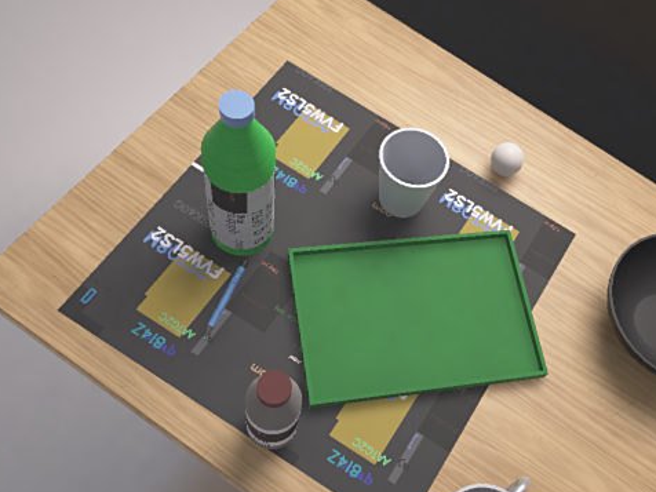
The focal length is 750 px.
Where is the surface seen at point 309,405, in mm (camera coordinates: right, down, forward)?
(-19, 163, 760)

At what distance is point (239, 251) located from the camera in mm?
826

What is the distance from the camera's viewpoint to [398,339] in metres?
0.800

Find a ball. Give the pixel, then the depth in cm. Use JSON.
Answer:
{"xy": [507, 159], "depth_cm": 88.3}

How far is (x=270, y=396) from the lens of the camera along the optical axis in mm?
632

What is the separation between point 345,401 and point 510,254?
0.263 meters

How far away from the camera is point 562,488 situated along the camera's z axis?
2.435ft

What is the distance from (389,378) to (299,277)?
0.148 metres

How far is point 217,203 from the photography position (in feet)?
2.460

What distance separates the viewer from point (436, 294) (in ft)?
2.719

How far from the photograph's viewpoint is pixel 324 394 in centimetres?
76.5

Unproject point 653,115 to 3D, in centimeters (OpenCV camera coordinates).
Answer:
(44.0, -17.7, 100.0)

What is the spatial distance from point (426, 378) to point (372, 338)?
2.81 inches

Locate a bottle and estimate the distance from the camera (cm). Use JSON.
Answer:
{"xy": [239, 177], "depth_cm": 69.8}

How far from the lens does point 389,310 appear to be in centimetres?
81.5

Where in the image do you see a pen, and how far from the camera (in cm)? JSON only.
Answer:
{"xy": [226, 296], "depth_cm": 80.3}
